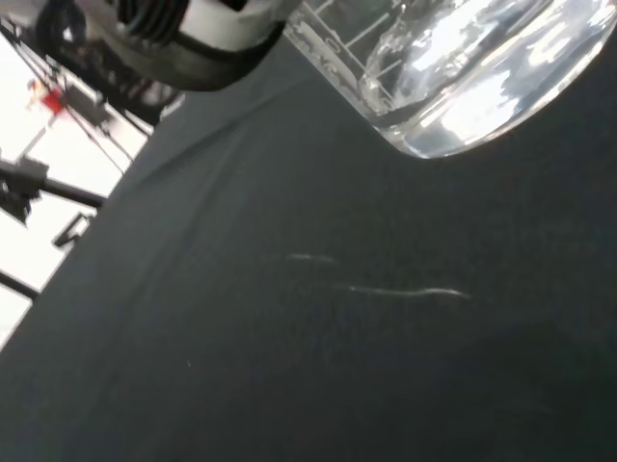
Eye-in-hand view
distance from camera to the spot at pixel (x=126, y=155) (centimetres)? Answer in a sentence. The z-distance from the camera to the spot at pixel (x=126, y=155) is 462.6 centimetres.
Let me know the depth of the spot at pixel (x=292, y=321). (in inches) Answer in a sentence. The camera is separated from the spot at pixel (x=292, y=321) by 10.2 inches.
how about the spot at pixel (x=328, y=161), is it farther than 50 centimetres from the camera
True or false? false
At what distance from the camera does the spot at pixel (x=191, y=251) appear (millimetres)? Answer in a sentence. Measured from the camera, the spot at pixel (x=191, y=251) is 392 millimetres away.
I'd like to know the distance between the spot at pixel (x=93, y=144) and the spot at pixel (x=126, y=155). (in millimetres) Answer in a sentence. The real-world distance between the spot at pixel (x=93, y=144) and the spot at pixel (x=126, y=155) is approximately 491 millimetres.
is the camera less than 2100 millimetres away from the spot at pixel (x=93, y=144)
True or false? false
